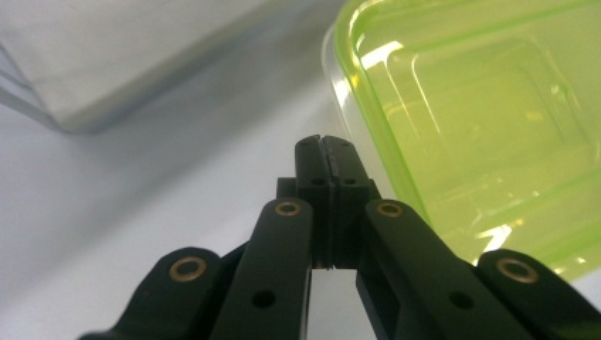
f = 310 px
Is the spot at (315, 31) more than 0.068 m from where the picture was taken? Yes.
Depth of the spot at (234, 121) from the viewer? 13.7 cm.
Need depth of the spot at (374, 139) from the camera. 14.7 cm.
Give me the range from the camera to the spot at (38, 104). 11.9 cm.
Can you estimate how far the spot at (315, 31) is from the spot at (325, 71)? 2.1 cm.
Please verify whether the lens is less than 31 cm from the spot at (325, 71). Yes.
